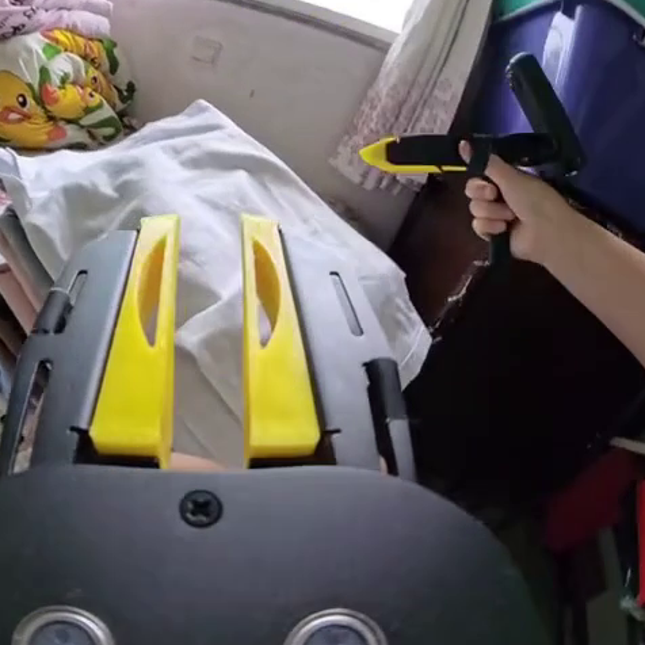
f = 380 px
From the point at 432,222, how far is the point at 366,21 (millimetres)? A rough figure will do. About 723 millimeters.
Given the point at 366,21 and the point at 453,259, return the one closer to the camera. The point at 453,259.
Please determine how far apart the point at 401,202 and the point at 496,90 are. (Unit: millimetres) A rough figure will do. About 434 millimeters.
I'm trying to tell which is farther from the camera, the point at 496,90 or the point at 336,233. The point at 496,90.
